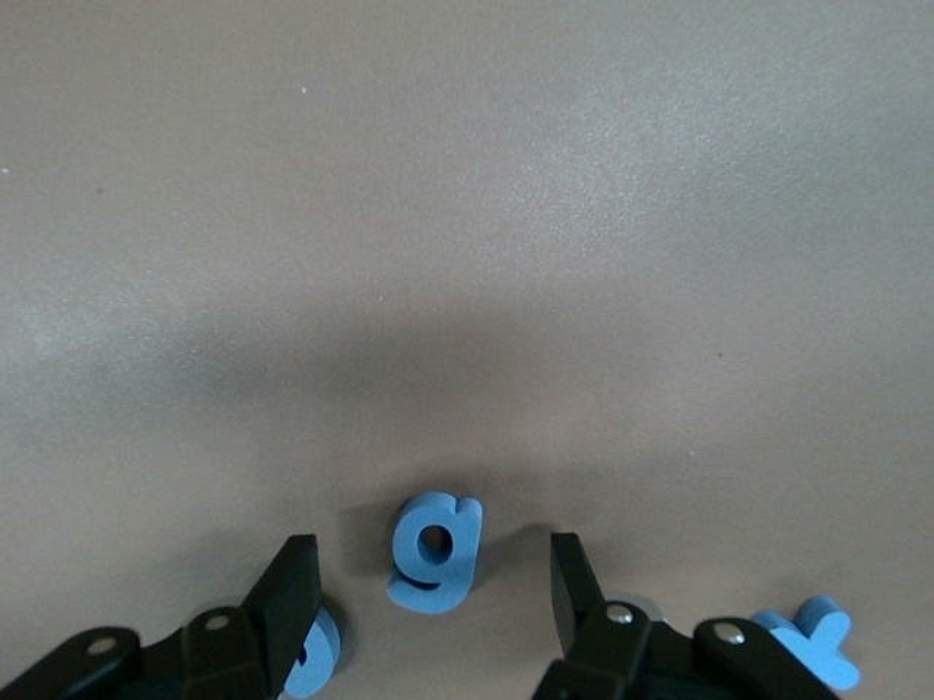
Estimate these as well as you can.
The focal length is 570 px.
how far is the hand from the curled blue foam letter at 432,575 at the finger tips around 0.8 cm
